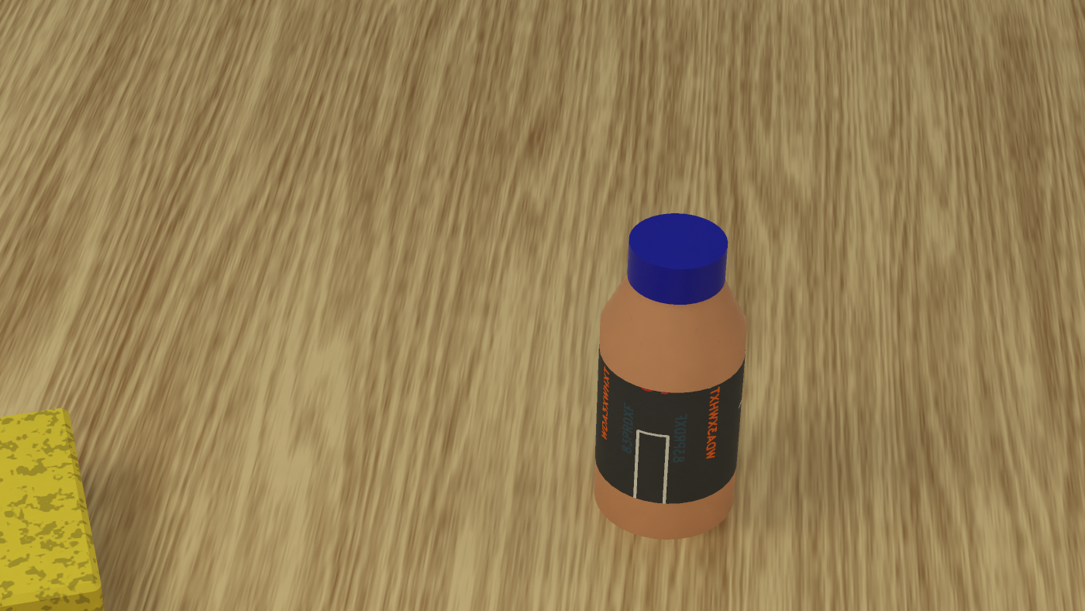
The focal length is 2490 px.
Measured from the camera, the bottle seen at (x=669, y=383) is 75.5 cm away.
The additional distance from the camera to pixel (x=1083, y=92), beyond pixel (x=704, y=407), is 25.7 cm.
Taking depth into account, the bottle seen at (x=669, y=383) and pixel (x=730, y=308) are 3.0 cm apart.
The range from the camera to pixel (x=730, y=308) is 75.8 cm.
